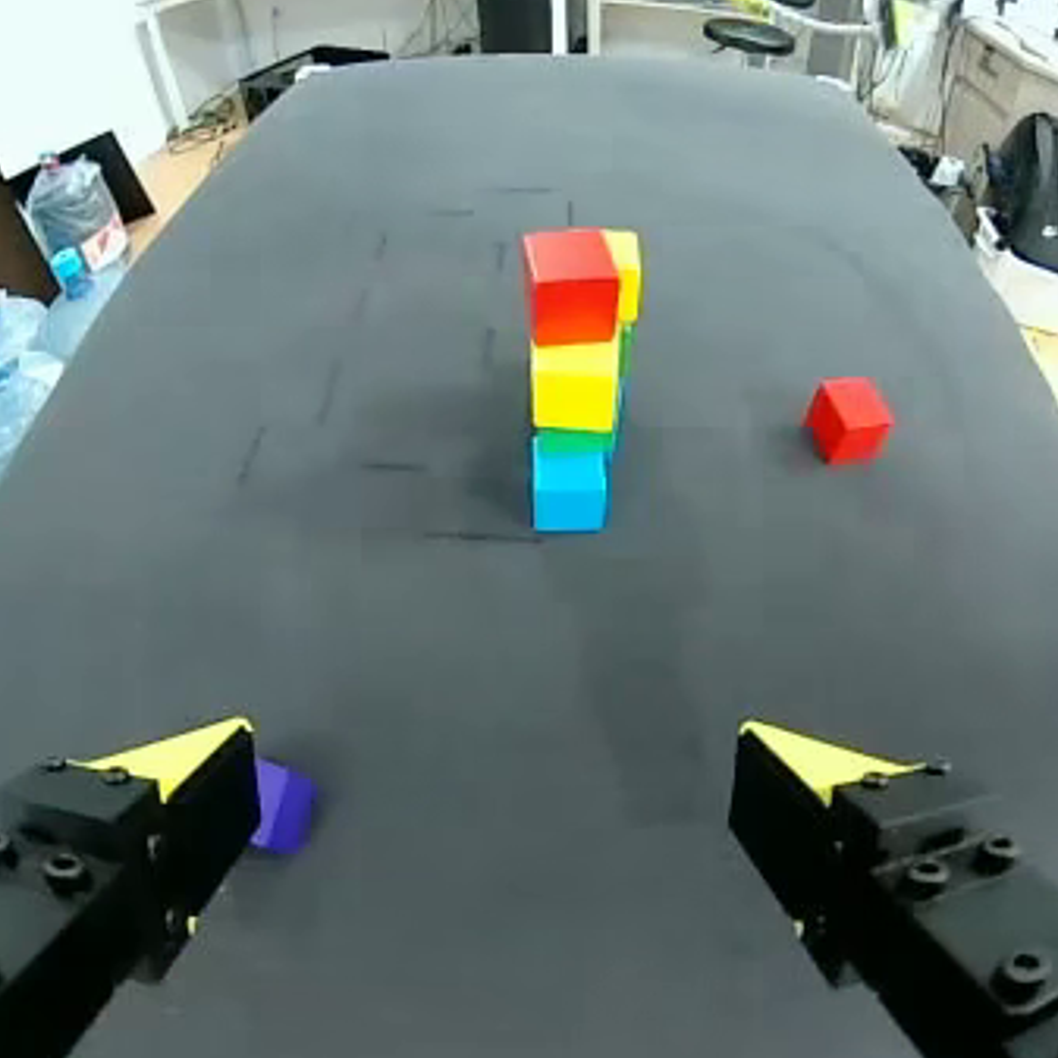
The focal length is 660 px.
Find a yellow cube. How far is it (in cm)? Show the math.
Location: (576, 375)
Endpoints: (532, 383), (616, 383)
Apparent size = 616 - 532 = 84 px
True size ≈ 3.0 cm
Depth = focal length * true size / apparent size = 660 * 3.0 / 84 = 23.6 cm
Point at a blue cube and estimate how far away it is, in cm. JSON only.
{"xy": [569, 478], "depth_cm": 27.2}
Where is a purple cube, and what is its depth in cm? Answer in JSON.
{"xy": [284, 789], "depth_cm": 20.4}
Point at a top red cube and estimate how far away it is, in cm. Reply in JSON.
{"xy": [569, 265], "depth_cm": 21.4}
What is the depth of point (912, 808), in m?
0.06
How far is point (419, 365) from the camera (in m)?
0.36
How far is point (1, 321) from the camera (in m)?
1.08
